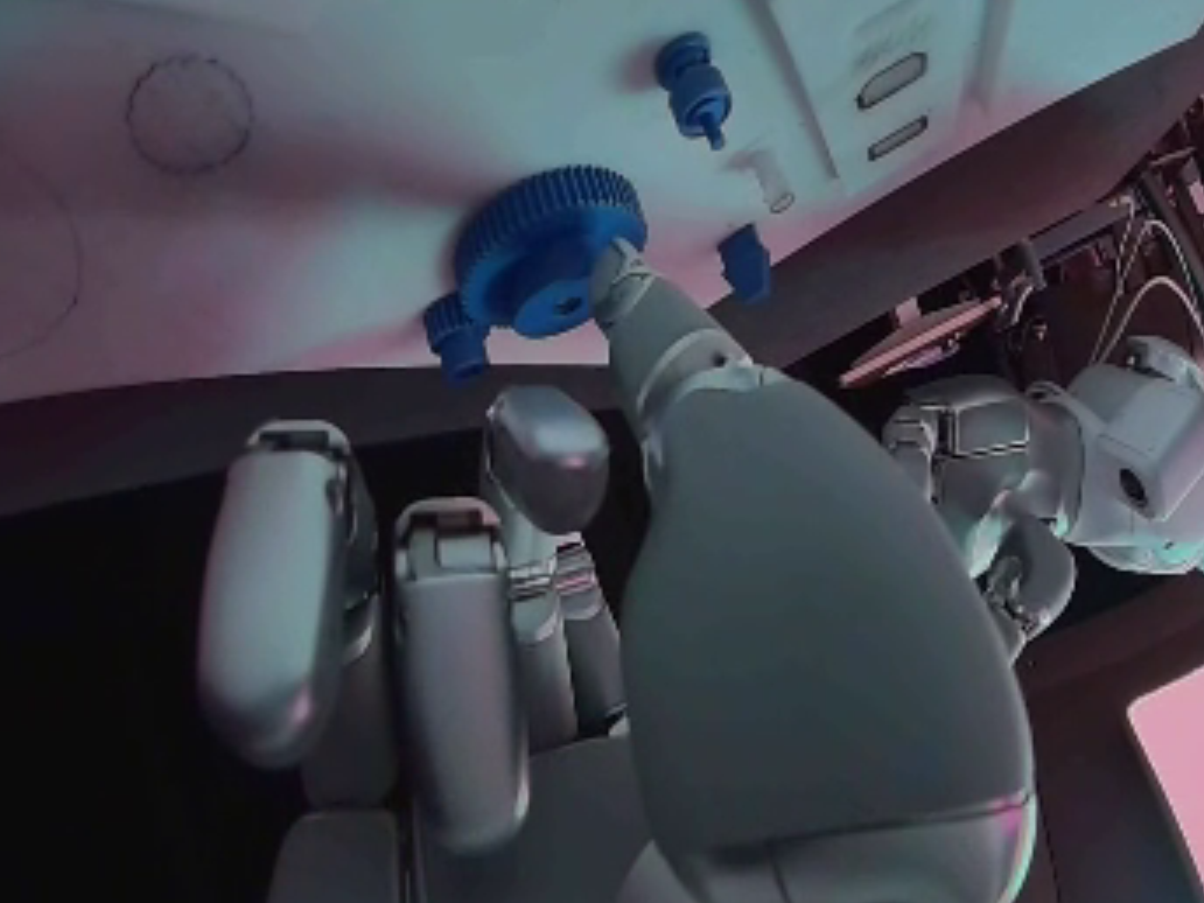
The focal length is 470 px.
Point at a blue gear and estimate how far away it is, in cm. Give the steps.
Position in the image: (526, 257)
Edges: (474, 323), (622, 175)
Size in pixels = sqrt((622 - 474)^2 + (323 - 175)^2) = 209 px
Real size ≈ 5.8 cm
Distance from the camera = focal length * real size / size in pixels = 470 * 5.8 / 209 = 13.0 cm
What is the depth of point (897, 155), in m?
0.160
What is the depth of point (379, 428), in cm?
25.6
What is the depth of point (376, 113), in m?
0.074
